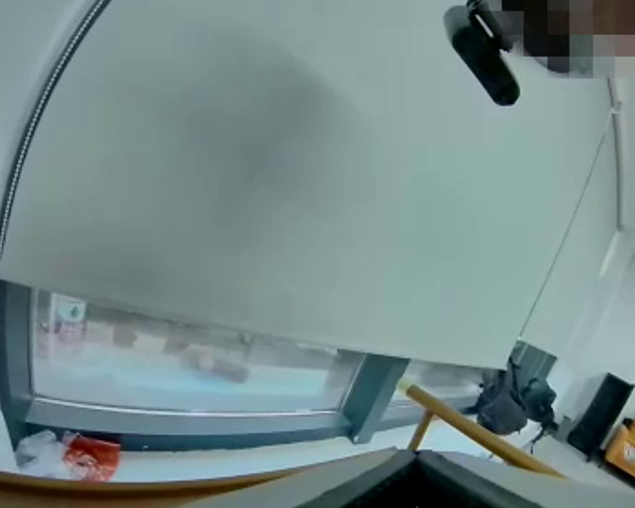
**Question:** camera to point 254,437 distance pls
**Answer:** Roughly 640 millimetres from the viewpoint.

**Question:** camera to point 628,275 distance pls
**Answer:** Roughly 2165 millimetres from the viewpoint.

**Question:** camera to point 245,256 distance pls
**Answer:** Roughly 469 millimetres from the viewpoint.

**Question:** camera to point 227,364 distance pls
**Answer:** Roughly 789 millimetres from the viewpoint.

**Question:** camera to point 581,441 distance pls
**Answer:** Roughly 1661 millimetres from the viewpoint.

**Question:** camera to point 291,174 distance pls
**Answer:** Roughly 473 millimetres from the viewpoint.

